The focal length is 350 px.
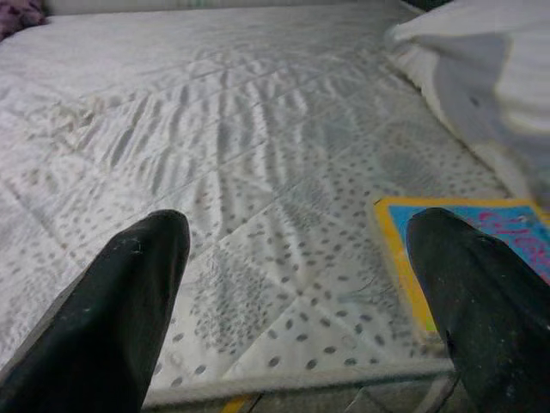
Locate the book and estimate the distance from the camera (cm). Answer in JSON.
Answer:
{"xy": [512, 226], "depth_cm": 34.9}

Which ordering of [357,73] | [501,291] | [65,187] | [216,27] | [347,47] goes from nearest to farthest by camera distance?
[501,291] < [65,187] < [357,73] < [347,47] < [216,27]

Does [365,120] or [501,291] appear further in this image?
[365,120]

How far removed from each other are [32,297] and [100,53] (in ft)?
2.437

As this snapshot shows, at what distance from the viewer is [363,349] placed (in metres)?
0.253

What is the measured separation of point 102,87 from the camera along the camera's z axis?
67.3 cm

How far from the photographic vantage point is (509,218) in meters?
0.358

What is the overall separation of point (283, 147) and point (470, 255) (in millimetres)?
414

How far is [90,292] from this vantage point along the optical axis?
6.0 centimetres

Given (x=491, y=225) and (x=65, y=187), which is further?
(x=65, y=187)

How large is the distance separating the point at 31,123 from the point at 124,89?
0.560ft

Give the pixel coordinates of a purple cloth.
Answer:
[21,13]

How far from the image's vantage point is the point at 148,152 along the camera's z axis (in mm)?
473

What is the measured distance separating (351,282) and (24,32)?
1.241 meters

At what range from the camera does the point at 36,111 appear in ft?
1.955

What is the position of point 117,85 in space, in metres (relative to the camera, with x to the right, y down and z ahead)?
(-0.311, -0.233, 0.678)

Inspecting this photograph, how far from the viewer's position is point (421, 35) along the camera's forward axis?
21.85 inches

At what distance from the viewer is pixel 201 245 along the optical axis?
1.102ft

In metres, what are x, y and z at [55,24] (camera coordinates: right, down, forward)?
(-0.704, -0.574, 1.105)
